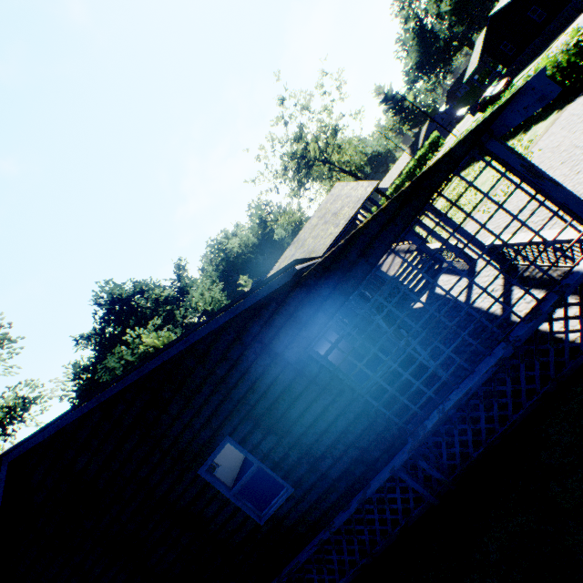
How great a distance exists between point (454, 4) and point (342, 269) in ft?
297

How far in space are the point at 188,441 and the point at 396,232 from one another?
527 centimetres

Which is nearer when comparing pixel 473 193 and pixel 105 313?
pixel 473 193

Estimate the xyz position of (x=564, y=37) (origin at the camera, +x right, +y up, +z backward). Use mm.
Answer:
(22623, 21037, -24172)

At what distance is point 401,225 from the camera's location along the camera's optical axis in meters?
4.11

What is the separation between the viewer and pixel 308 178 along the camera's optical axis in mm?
46844

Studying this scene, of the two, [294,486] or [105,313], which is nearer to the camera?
[294,486]

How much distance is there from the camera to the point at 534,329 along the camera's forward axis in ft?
14.4

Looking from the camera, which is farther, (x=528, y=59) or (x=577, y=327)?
(x=528, y=59)

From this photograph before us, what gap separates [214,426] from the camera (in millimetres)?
5465

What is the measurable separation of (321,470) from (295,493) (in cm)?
69

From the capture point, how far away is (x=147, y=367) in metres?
4.91

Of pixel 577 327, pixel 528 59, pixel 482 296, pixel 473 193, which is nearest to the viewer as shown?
pixel 577 327

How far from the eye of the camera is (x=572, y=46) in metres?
12.4

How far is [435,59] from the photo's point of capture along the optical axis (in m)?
74.5

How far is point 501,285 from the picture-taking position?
7.85 m

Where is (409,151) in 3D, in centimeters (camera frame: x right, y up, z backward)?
(3071, 3640, -7588)

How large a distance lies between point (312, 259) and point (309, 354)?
3.57 metres

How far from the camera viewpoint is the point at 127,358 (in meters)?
36.0

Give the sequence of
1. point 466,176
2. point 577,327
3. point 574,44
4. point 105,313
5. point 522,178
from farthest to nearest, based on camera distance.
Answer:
point 105,313 → point 466,176 → point 574,44 → point 577,327 → point 522,178

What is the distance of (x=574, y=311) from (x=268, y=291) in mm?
5574

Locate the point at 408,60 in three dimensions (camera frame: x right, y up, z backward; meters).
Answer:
(31.72, 62.58, -79.00)

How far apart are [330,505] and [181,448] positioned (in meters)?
2.97
